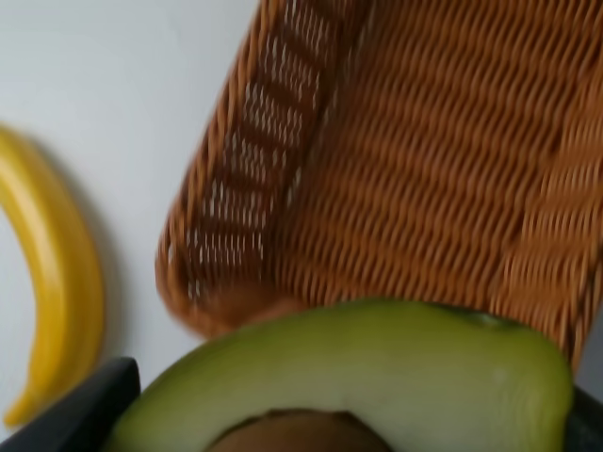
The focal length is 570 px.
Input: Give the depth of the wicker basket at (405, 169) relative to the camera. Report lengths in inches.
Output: Its depth is about 13.3 in.
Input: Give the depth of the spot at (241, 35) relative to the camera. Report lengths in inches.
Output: Its depth is about 13.7 in.
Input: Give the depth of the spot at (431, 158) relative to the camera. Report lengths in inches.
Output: Its depth is about 13.3 in.
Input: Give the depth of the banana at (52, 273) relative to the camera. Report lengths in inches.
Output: Its depth is about 13.6 in.
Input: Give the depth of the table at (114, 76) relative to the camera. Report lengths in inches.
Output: Its depth is about 14.3 in.
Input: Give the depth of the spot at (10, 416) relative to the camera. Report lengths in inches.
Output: Its depth is about 14.1 in.
